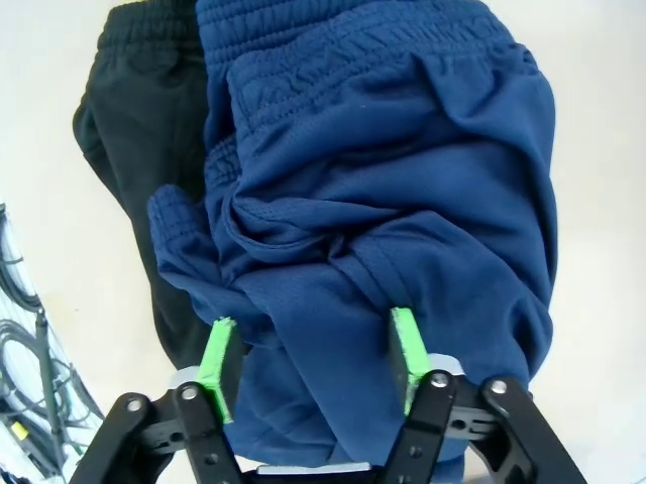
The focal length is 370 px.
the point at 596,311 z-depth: 22.9 centimeters.
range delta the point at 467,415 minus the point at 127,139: -9.8 centimeters.
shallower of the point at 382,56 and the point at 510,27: The point at 382,56.
